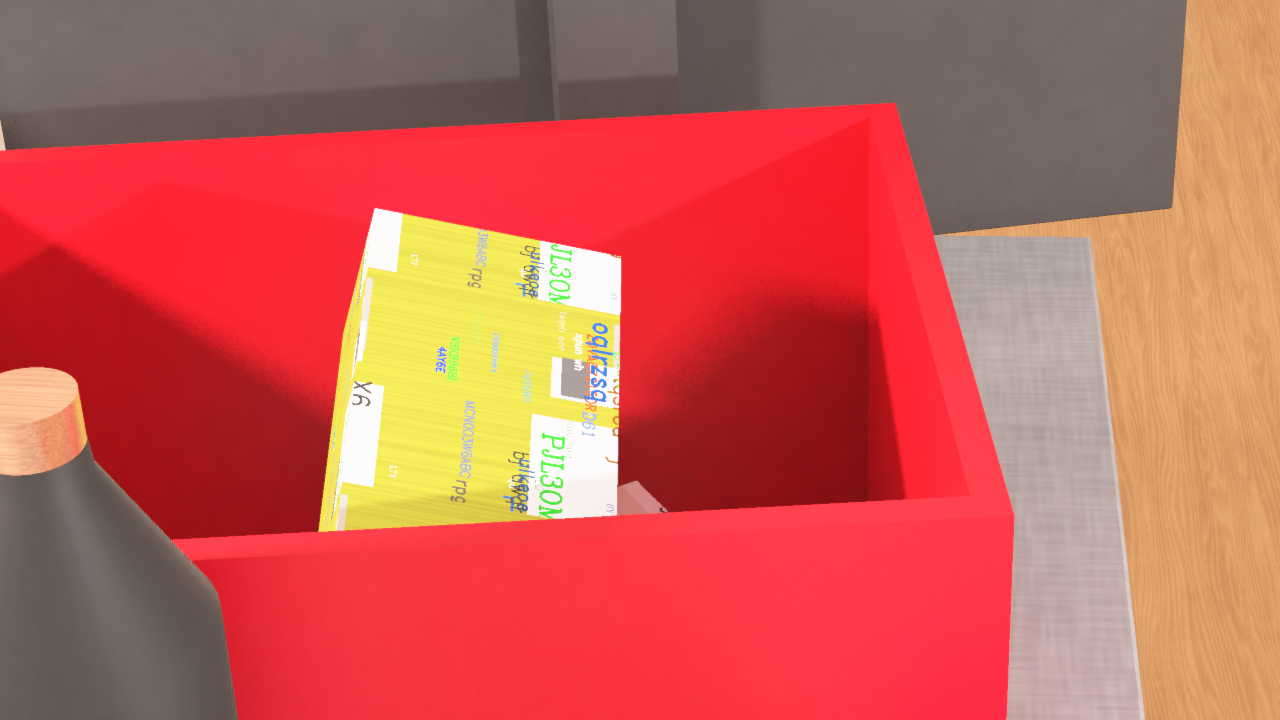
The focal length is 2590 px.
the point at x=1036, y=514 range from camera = 1180 mm.
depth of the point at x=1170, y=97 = 1250 mm.
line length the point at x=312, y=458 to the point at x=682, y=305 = 174 mm.
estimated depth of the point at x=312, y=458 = 1111 mm.
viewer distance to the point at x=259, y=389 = 1093 mm.
